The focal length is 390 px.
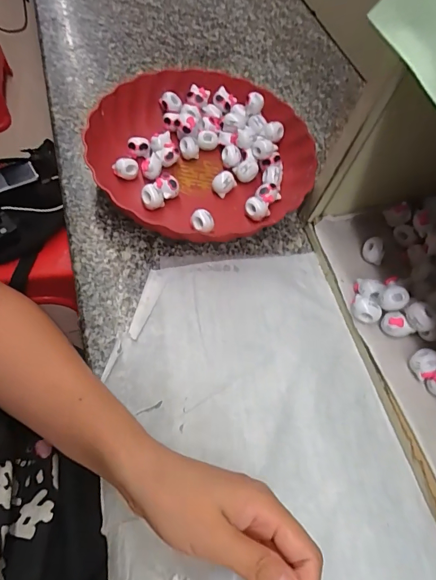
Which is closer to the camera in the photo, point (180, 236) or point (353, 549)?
point (353, 549)

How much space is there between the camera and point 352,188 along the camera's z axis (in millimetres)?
402

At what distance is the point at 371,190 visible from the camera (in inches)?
16.33

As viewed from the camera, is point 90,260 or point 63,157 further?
point 63,157

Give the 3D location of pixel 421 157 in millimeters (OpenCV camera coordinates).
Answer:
(188, -125, 385)

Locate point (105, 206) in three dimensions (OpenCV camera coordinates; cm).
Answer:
(-12.6, -9.2, 42.2)

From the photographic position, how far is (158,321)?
358 mm

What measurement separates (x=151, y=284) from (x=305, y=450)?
0.197 m

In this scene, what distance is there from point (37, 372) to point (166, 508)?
0.444 feet

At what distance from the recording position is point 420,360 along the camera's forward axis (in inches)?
13.82

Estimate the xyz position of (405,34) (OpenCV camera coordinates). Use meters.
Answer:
(0.106, -0.148, 0.237)

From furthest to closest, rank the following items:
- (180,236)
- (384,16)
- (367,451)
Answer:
(180,236)
(367,451)
(384,16)

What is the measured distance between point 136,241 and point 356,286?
223mm

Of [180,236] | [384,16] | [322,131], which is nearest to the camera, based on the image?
[384,16]

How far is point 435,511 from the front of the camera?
312 mm

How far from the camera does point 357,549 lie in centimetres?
29.4

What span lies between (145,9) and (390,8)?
545 mm

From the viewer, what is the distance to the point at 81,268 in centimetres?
37.9

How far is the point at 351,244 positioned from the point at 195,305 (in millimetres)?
189

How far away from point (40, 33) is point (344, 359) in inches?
23.82

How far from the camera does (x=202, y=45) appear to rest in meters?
0.606

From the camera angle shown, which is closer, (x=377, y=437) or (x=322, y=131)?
(x=377, y=437)

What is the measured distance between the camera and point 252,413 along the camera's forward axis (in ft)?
1.088
